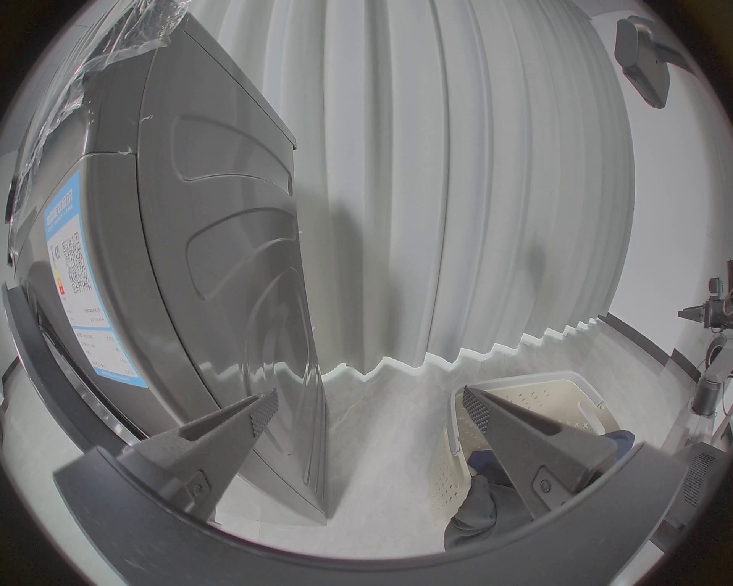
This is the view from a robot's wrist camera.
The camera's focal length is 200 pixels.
(1) Using depth, how far is the machine located at (x=207, y=251) from point (x=465, y=420)?
Solution: About 57.4cm apart.
(2) How far does the machine located at (x=207, y=251) lie from the point of view of this shot?
Solution: Around 11.6cm.
(3) Tell me which of point (x=508, y=156) and point (x=203, y=248) is more distant from the lens.
Solution: Point (x=508, y=156) is further away.
(4) Given point (x=444, y=331) and point (x=205, y=144), return the one farther from the camera.
Solution: Point (x=444, y=331) sits farther back.
(5) How far does point (x=508, y=156) sit from point (x=208, y=210)?
Solution: About 89.1cm, straight-line.
